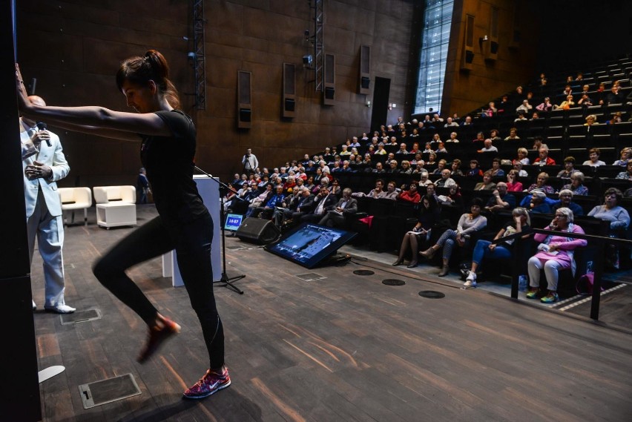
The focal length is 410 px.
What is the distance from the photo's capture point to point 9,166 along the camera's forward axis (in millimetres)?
1351

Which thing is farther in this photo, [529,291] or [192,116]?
[192,116]

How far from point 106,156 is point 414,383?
35.3ft

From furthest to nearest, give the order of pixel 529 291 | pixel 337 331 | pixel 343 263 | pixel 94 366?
pixel 343 263 → pixel 529 291 → pixel 337 331 → pixel 94 366

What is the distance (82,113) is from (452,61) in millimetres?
13958

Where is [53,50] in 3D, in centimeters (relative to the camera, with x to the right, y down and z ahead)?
(-631, -385, 984)

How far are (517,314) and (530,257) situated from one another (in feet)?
3.44

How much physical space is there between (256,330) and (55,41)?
10387mm

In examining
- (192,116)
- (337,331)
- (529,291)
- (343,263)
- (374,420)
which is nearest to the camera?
(374,420)

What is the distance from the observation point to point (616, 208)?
4.29m

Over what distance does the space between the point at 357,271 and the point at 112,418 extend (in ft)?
10.1

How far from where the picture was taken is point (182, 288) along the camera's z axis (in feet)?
12.7

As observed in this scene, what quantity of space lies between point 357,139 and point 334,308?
10722 mm

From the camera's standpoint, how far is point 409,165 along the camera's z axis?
8.24 meters

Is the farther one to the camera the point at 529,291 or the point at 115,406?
the point at 529,291

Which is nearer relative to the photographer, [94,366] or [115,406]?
[115,406]

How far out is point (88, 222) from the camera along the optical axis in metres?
8.08

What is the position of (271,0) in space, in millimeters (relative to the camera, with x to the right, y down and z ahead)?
(-1390, -6525, 12688)

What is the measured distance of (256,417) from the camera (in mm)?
1748

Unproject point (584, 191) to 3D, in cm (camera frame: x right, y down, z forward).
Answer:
(332, -24, 507)

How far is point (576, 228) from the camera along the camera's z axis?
3.81 metres

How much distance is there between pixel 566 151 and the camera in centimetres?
664

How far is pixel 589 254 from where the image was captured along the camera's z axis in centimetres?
385
